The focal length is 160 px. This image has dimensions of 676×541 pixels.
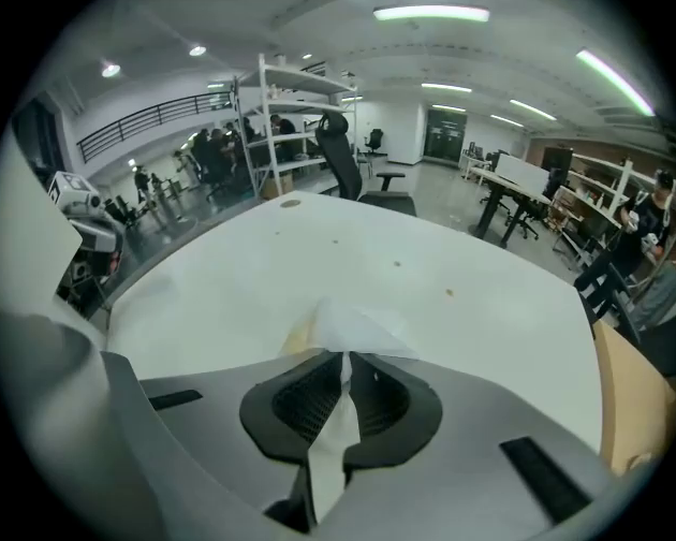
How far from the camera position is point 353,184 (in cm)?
104.9

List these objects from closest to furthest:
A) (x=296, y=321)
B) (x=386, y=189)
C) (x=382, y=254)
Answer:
(x=296, y=321)
(x=382, y=254)
(x=386, y=189)

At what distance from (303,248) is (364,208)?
183mm

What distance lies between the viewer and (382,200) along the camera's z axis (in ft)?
2.755

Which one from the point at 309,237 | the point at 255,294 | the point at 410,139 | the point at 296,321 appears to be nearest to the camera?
the point at 296,321

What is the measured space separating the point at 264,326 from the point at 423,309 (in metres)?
0.171

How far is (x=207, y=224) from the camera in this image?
1.722 m

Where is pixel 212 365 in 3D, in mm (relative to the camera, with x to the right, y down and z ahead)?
(-126, 95, 128)

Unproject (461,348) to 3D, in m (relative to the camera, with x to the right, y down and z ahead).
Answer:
(0.119, 0.076, 0.124)

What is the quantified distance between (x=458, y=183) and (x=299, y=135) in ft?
13.743

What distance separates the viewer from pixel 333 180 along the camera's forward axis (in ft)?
9.095

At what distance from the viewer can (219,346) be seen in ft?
0.469

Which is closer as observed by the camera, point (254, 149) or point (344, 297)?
point (344, 297)

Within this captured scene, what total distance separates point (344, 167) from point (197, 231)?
1894mm

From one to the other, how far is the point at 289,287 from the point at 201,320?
0.401 ft

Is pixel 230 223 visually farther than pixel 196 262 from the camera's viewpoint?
Yes

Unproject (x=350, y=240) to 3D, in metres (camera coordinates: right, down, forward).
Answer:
(0.020, -0.048, 0.262)

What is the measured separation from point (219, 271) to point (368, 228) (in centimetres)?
26.6

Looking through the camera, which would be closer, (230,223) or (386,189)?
(230,223)

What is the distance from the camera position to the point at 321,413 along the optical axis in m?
0.076

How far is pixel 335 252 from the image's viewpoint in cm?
24.1

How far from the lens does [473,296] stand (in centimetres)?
16.3

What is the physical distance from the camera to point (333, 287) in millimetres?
194
